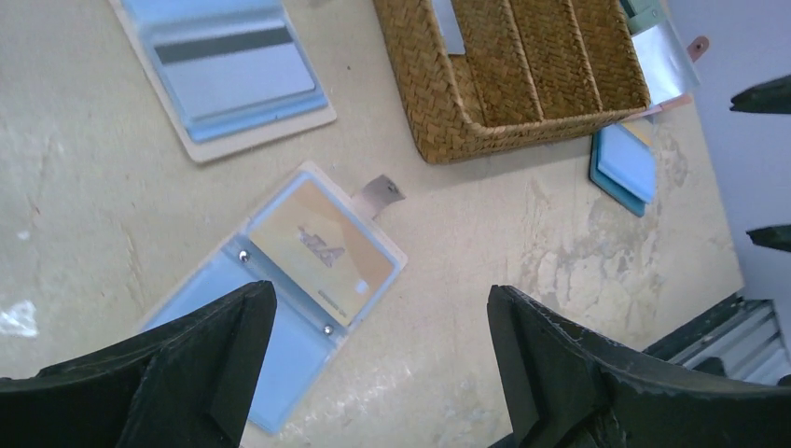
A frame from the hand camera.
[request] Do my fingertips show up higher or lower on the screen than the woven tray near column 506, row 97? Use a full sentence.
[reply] In the image, the fingertips appear lower than the woven tray near column 506, row 97.
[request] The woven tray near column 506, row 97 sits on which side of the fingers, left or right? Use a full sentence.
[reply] To reach the woven tray, the hand has to go right.
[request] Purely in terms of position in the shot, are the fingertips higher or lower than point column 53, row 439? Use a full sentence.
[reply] The fingertips are higher in the shot.
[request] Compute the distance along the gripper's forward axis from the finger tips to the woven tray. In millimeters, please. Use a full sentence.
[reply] The forward distance from the fingertips along the tool axis to the woven tray is 227 mm.
